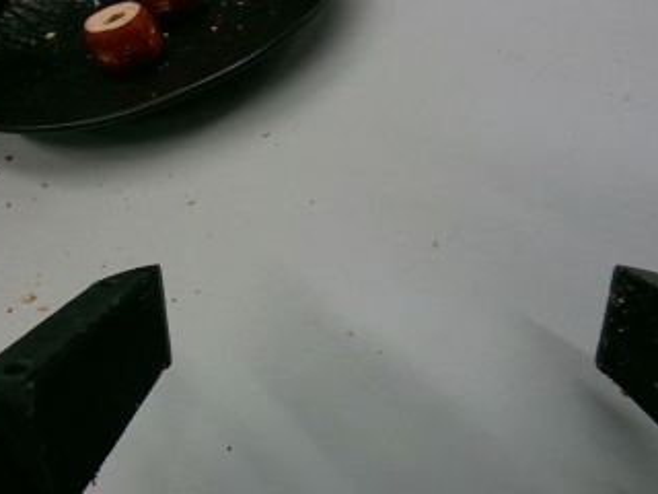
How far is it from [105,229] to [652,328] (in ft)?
0.531

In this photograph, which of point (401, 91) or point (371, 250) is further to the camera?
point (401, 91)

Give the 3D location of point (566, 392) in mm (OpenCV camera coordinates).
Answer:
(56, 34, 103)

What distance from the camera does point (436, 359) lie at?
113 millimetres

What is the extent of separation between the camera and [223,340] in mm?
127

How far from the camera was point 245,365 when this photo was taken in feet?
0.399

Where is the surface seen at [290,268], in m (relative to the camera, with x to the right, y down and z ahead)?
(-0.011, 0.007, 0.137)

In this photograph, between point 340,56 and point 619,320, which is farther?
point 340,56

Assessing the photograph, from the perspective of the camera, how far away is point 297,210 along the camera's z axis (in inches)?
5.90

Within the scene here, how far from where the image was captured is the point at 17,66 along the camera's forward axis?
0.218m

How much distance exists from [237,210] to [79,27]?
0.164 m

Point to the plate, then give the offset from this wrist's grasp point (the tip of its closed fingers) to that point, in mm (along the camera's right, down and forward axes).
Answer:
(60, 93), offset (-128, -73, 83)

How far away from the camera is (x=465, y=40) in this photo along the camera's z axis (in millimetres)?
187

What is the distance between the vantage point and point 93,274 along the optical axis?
151mm

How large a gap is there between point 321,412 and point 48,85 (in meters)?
0.192

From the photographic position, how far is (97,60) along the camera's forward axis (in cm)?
19.6

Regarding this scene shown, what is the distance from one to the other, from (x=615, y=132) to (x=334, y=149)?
0.095m

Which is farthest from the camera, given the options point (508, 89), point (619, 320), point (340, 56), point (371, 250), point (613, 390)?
point (340, 56)
